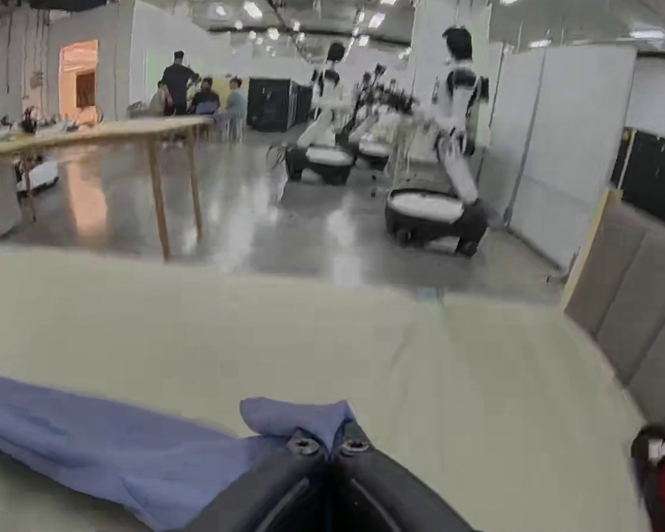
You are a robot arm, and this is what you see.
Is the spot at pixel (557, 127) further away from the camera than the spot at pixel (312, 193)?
No.
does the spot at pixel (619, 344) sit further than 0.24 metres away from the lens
Yes.
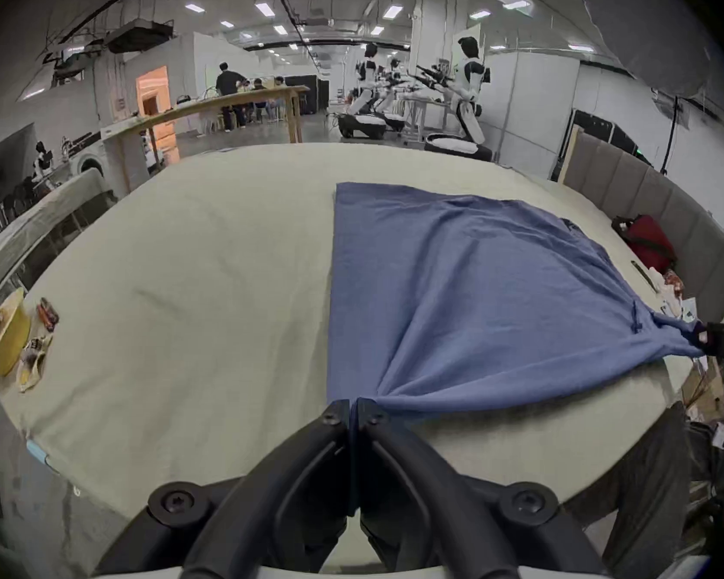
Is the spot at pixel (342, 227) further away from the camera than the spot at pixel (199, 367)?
Yes.
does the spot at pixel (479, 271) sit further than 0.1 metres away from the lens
Yes.
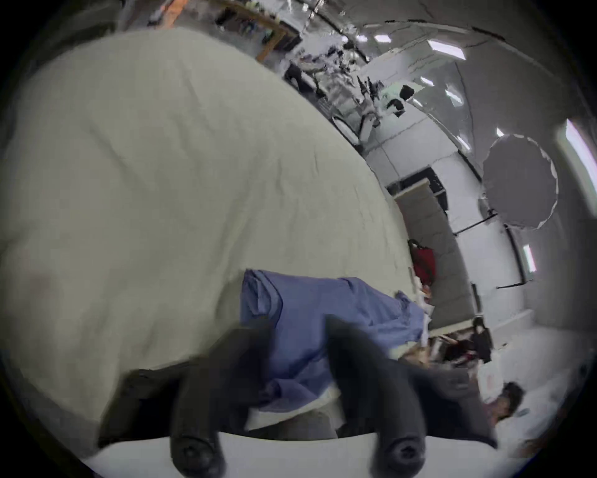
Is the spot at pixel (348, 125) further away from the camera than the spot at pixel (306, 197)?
Yes.
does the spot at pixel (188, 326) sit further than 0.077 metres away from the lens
Yes.
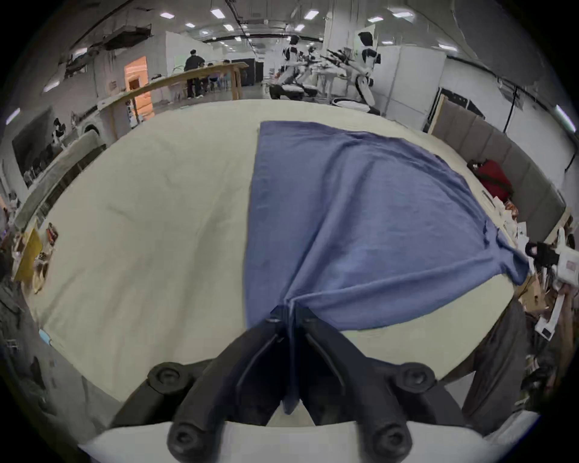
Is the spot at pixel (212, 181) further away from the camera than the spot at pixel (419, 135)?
No.
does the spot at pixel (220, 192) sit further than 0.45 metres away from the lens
No.
